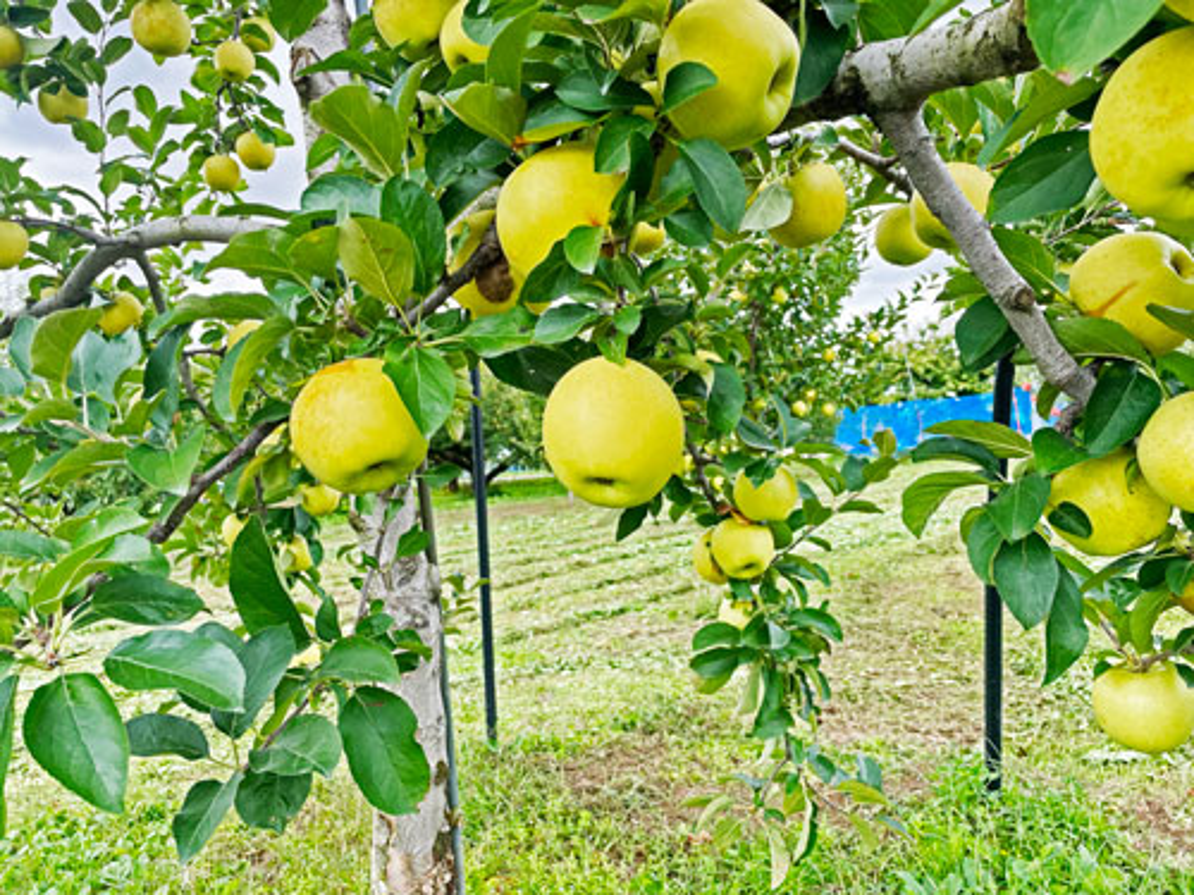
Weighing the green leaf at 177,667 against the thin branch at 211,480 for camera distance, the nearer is the green leaf.
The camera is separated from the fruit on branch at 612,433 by 63 cm.
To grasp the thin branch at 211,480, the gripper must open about 1 cm.
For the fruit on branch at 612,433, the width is 9 cm.
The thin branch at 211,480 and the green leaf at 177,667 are 18 cm apart.
